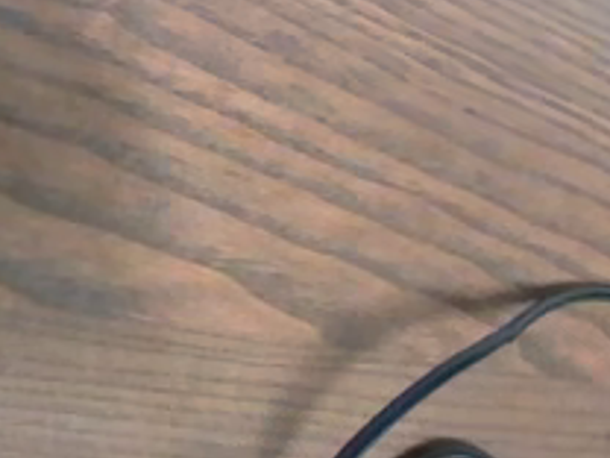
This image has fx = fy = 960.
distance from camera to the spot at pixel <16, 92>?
Roughly 0.206 m from the viewpoint.
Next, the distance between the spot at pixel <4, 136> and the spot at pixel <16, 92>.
0.011 m
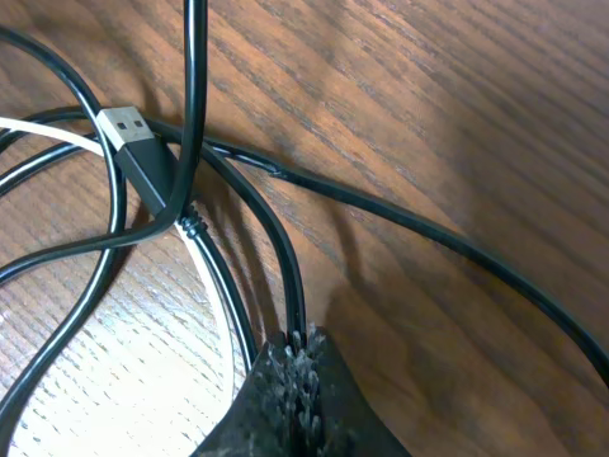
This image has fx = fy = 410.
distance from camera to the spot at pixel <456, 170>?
Roughly 0.133 m from the viewpoint.
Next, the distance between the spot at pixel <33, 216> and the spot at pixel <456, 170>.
0.138 m
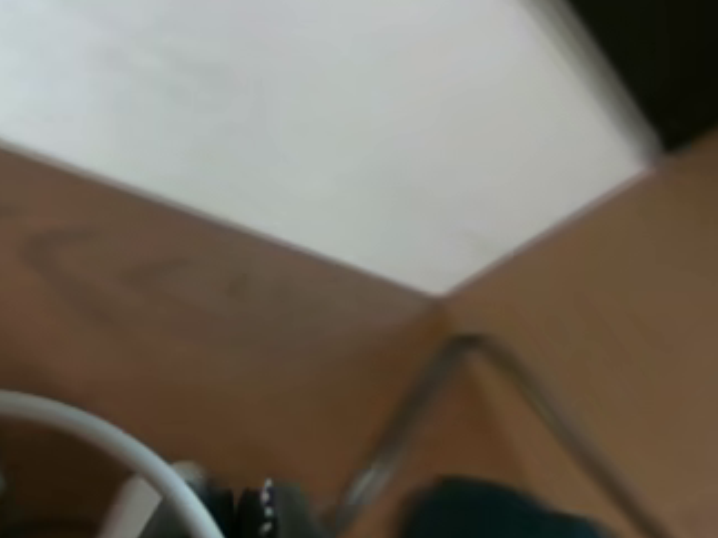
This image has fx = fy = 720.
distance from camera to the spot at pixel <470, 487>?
Roughly 0.242 m from the viewpoint.
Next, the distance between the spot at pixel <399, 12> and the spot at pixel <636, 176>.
0.608 m
